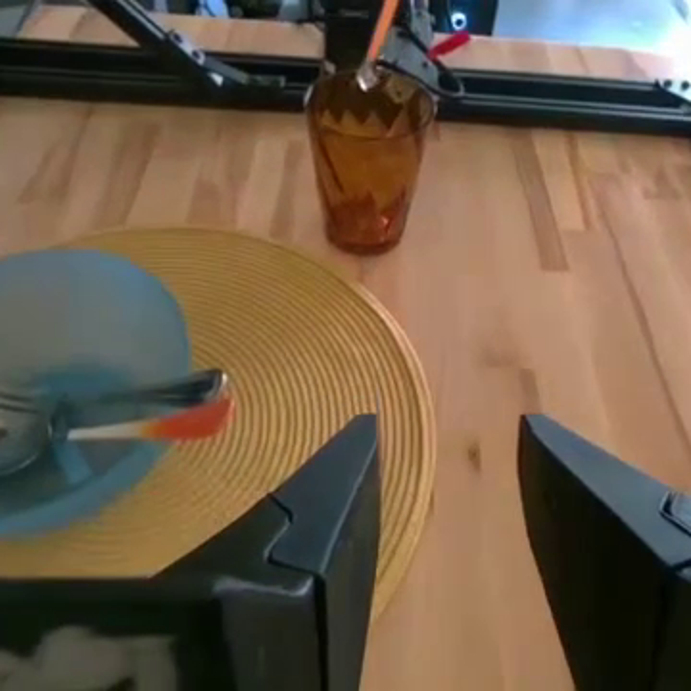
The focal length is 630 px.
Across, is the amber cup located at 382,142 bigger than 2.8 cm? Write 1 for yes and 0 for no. 1
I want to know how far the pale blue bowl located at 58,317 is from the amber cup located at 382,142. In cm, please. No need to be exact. 23 cm
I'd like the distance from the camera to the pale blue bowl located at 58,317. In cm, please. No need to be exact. 37 cm
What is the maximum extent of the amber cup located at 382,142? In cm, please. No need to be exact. 12 cm
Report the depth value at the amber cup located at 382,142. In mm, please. 398 mm
